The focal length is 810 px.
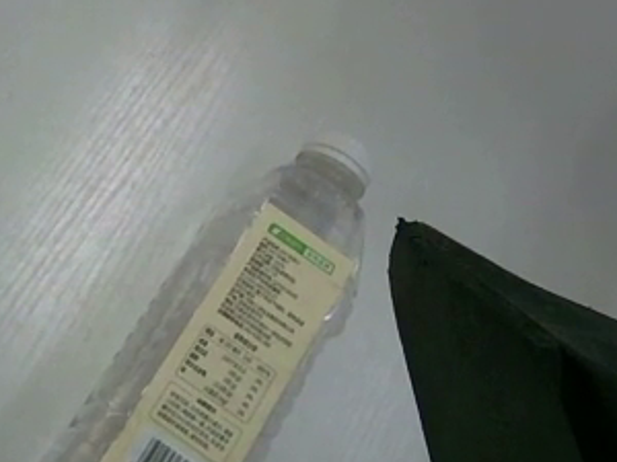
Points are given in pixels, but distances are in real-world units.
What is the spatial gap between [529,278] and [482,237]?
3.8cm

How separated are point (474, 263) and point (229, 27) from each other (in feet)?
1.257

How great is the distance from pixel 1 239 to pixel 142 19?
154 mm

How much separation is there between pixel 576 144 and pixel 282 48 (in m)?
0.207

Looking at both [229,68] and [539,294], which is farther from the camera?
[229,68]

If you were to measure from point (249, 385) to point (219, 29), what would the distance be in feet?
0.731

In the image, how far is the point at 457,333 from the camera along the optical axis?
0.120 meters

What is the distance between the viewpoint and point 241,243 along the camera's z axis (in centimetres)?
37.3

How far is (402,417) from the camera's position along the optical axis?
1.534 ft

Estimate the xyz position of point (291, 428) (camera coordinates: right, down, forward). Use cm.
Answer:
(-1.1, 10.3, 44.2)

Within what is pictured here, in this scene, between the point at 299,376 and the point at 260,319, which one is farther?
the point at 299,376

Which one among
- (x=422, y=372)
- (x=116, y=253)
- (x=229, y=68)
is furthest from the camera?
(x=229, y=68)

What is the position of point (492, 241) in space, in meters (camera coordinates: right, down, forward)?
(0.110, 0.005, 0.513)

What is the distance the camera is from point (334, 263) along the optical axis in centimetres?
38.6

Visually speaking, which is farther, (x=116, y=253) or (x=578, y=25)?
(x=578, y=25)

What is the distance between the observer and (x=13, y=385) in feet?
1.288

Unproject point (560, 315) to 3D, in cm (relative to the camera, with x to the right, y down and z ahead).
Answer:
(3.0, 1.0, 10.4)

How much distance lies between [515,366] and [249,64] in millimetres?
399

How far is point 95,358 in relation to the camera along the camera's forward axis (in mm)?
411

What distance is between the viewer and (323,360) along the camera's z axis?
45.8 cm

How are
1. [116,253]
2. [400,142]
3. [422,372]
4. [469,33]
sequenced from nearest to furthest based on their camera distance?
[422,372] < [116,253] < [400,142] < [469,33]

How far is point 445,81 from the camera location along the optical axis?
0.526 m

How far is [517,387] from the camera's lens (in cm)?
10.0
